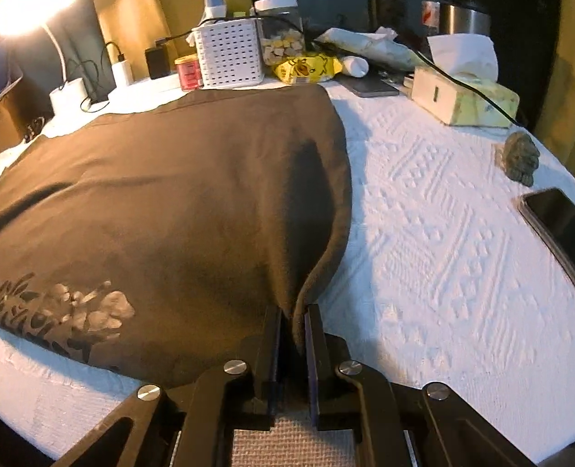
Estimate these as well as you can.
[INFO] point x=138, y=159 distance from viewpoint: 10 in
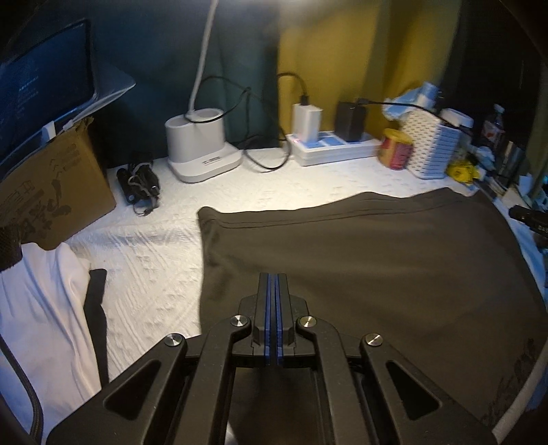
[INFO] point x=251, y=216 distance from viewpoint: 9 in
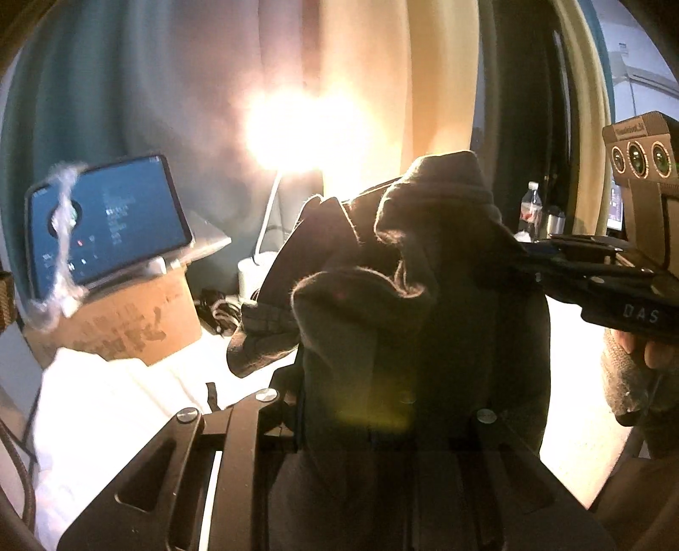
[INFO] point x=153, y=232 distance from viewpoint: 11 in
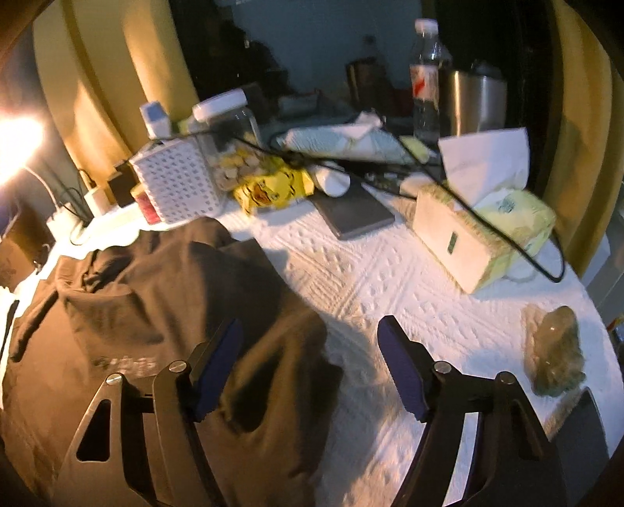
[INFO] point x=339, y=208 distance from viewpoint: 10 in
